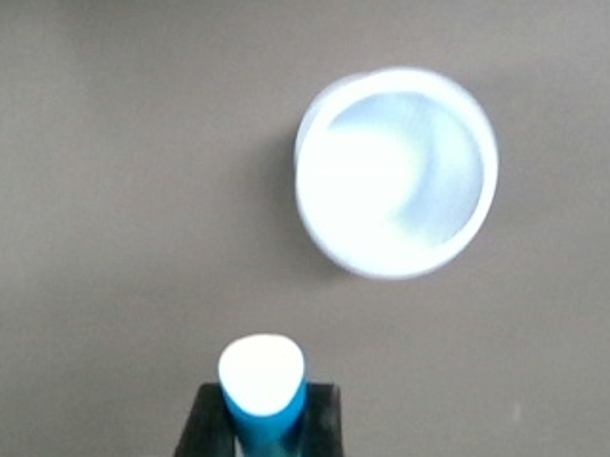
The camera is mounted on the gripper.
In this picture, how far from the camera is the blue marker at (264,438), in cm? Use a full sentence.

The depth of the blue marker at (264,438) is 14.7 cm.

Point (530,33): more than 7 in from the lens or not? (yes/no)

yes

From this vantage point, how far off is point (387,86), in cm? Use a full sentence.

From the viewpoint of this photo, point (387,86) is 32.0 cm away.

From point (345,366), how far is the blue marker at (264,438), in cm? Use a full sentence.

From point (345,366) to the blue marker at (264,438) it is 30.6 cm.

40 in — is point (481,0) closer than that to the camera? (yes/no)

yes

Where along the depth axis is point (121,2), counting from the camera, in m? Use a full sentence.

The range from the camera to point (121,2) is 0.394 m.

